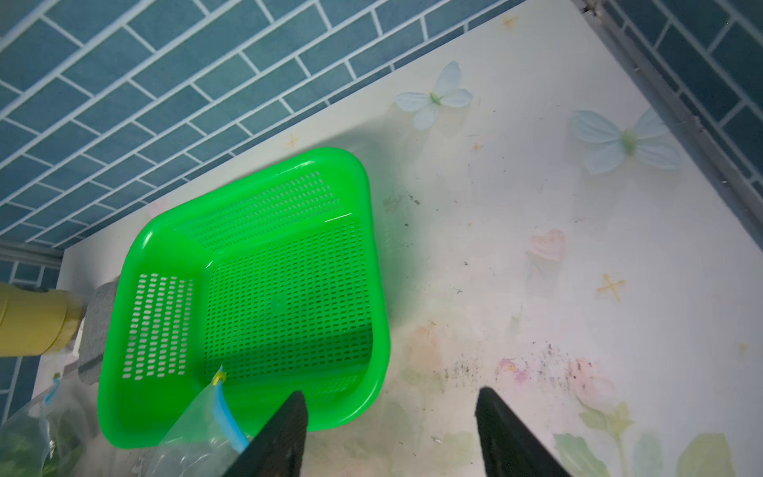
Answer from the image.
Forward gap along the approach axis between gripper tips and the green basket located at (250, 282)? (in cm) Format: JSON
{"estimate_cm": 28.5}
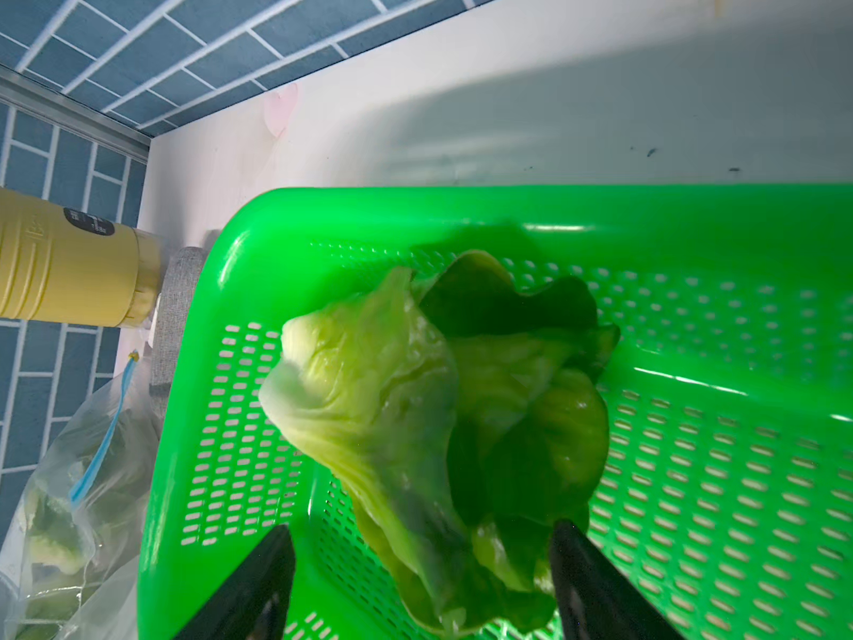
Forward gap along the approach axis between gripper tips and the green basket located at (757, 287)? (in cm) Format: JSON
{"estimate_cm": 2.6}
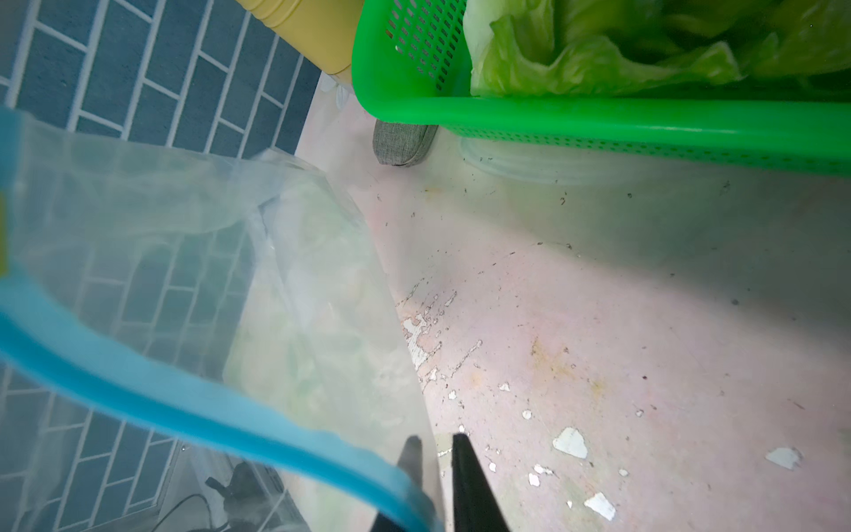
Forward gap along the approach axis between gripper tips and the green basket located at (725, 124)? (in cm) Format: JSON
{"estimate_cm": 5.3}
